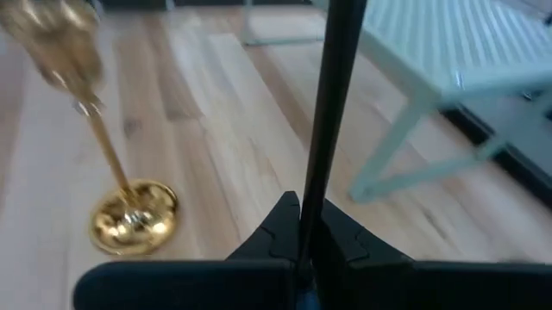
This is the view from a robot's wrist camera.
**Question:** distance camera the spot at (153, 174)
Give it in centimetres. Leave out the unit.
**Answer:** 25.4

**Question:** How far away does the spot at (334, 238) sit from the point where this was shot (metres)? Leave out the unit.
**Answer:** 0.068

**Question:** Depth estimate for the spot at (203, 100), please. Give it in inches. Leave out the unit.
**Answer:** 13.0

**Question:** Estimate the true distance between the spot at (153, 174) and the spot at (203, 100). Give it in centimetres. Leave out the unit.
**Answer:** 11.6

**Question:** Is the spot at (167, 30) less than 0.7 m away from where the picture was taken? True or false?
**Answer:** True

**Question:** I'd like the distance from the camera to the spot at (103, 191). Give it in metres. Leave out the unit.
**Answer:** 0.235

